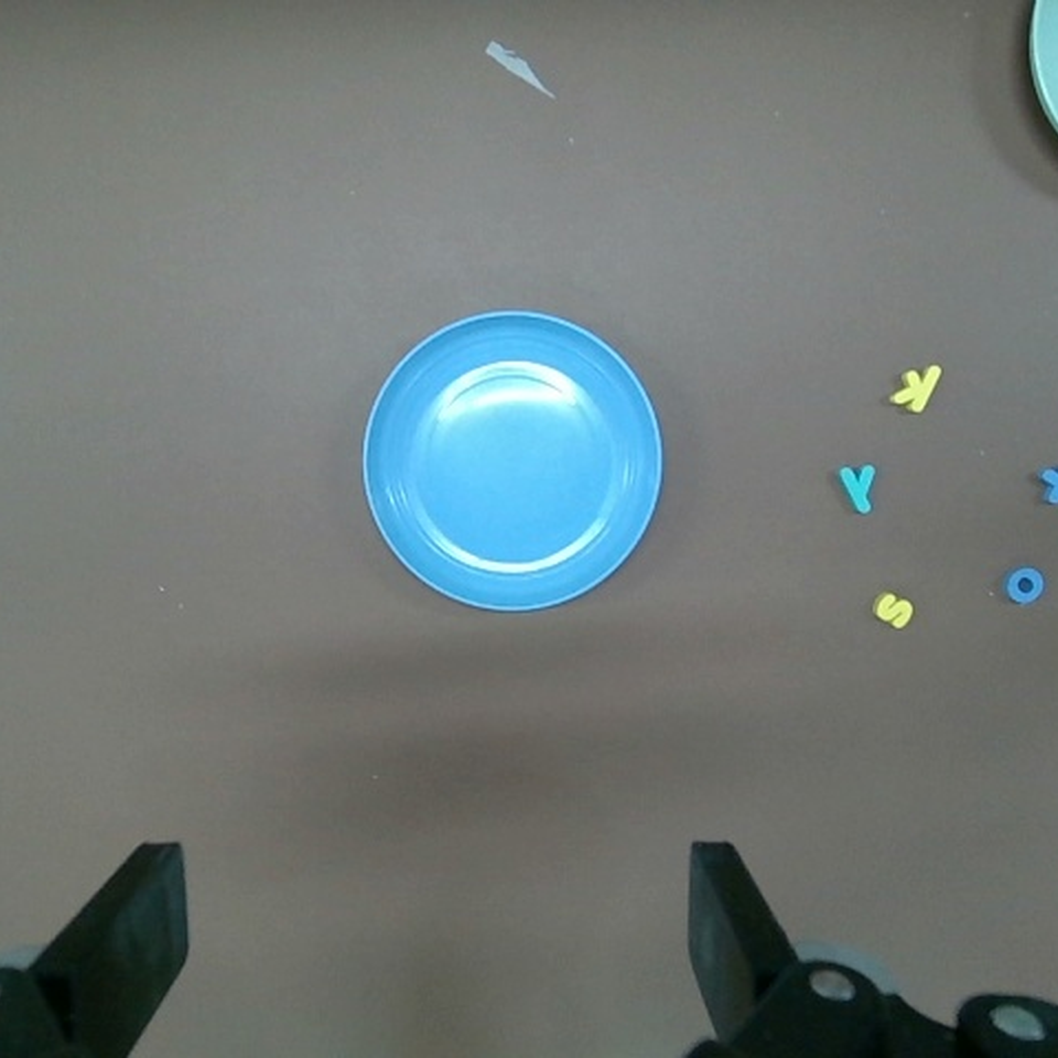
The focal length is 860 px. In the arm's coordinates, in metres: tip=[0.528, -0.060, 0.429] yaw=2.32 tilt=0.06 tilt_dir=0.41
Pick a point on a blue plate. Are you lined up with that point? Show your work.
Blue plate: pixel (514, 450)
Spot straight below the gripper: (491, 540)
Offset right in the picture ~ 0.016 m
Offset up in the picture ~ 0.060 m
Picture right, in the arm's axes = (cos(yaw), sin(yaw)) = (cos(2.32), sin(2.32)) = (-0.681, 0.732)
Picture up, in the arm's axes = (-sin(yaw), cos(yaw)) = (-0.732, -0.681)
Move = offset right * picture right + offset up * picture up = 0.016 * (-0.681, 0.732) + 0.060 * (-0.732, -0.681) = (-0.055, -0.029) m
New position = tip + move = (0.528, -0.060) + (-0.055, -0.029) = (0.473, -0.089) m
Distance to move = sqrt((-0.055)**2 + (-0.029)**2) = 0.062 m
Lined up (within 0.02 m)? 0.062 >= 0.02, so no
